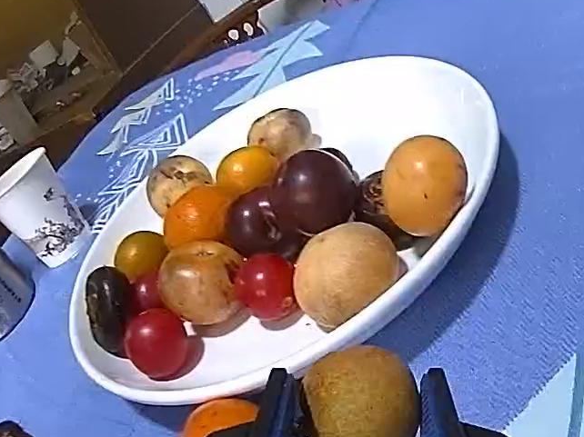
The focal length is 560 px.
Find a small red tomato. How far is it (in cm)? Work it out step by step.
Location: (266, 278)
Edge pixels: (263, 253), (266, 320)
Apparent size = √((266 - 263)² + (320 - 253)²) = 67 px
True size ≈ 2.9 cm
Distance from the camera = focal length × true size / apparent size = 560 × 2.9 / 67 = 24.2 cm
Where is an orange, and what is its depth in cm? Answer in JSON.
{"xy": [196, 217], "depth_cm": 28.0}
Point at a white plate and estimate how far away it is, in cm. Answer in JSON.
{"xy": [363, 106], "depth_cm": 34.8}
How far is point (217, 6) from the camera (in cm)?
143.7
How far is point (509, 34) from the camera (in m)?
0.375
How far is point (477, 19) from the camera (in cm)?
41.1
